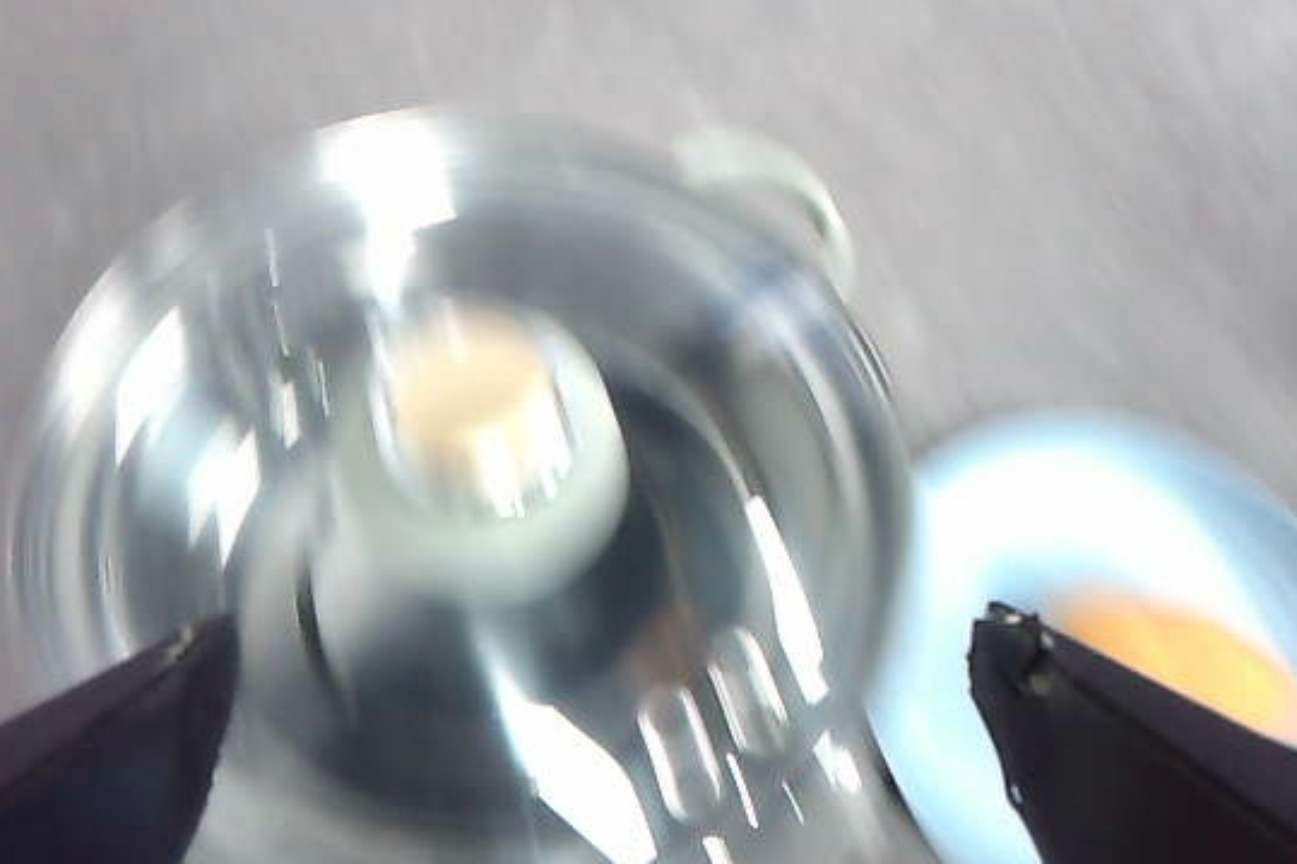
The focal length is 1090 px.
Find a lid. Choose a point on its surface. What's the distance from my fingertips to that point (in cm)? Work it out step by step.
Where the fingertips would meet: pixel (609, 643), depth: about 13.3 cm
Lid: pixel (513, 434), depth: about 24.7 cm
Forward = object depth - fingertip depth = 24.7 - 13.3 = 11.4 cm
Right of the fingertips: about -2.2 cm
Down from the fingertips: about -2.4 cm
Total distance = sqrt(forward^2 + right^2 + down^2) = sqrt(11.4^2 + (-2.2)^2 + (-2.4)^2) = 11.9 cm
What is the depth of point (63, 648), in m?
0.28
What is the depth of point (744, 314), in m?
0.34
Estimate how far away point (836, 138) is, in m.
0.52
